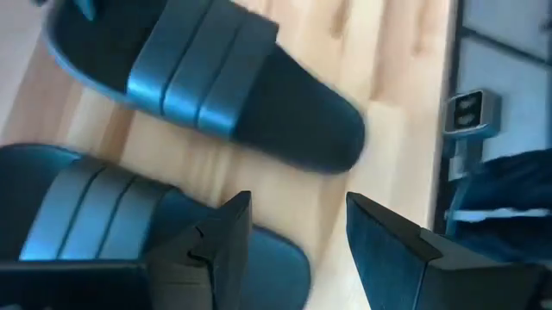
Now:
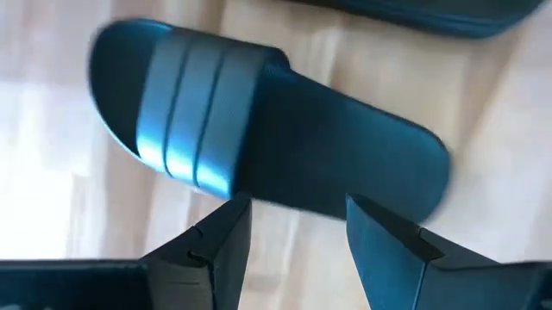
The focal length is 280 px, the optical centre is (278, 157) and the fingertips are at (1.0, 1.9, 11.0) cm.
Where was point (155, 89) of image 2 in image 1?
[49, 217]
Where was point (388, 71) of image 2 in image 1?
[266, 189]
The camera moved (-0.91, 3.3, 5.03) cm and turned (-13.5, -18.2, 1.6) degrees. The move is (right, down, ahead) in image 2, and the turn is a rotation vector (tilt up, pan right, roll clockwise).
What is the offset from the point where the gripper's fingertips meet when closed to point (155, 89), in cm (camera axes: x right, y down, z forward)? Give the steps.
Same point in image 1: (49, 217)
Lens distortion: small
Corrected for the turn = (49, 217) rotated by (13.5, 18.2, -1.6) degrees = (174, 149)
Shift in y = 149 - 89 = 60 px
Pixels from centre = 149 - 157 = -8 px
Depth = (focal length * move down - pixels from centre * move ahead) / shift = (280 * 3.3 - (-8) * 5.03) / 60 = (924 - (-40.24)) / 60 = 964.24 / 60 = 16.1 cm
Right of the camera = (x - centre x) * depth / focal length = (155 - 278) * 16.1 / 280 = -7.1 cm
Down from the camera = (y - centre y) * depth / focal length = (89 - 157) * 16.1 / 280 = -3.9 cm
Offset = (right, down, depth) - fingertips = (-7.1, -3.9, 16.1) - (1.0, 1.9, 11.0) = (-8.1, -5.8, 5.1) cm
Between the fingers? no
